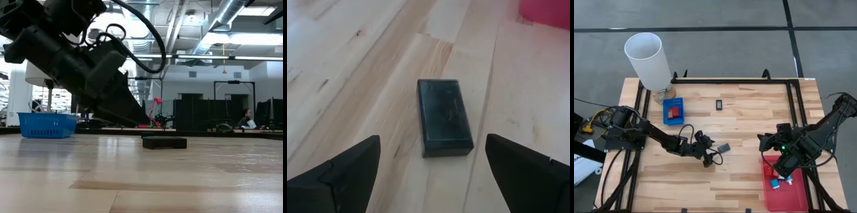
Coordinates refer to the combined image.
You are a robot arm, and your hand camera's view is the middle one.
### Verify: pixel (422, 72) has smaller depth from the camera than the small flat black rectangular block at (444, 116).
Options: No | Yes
No

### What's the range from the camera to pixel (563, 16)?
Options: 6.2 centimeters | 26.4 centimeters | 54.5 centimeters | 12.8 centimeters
26.4 centimeters

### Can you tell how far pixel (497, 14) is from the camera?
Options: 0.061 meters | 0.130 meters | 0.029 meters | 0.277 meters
0.277 meters

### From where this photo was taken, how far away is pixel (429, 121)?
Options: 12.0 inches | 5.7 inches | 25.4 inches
5.7 inches

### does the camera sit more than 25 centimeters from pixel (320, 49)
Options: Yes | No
No

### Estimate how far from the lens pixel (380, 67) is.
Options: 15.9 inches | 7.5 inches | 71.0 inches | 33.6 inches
7.5 inches

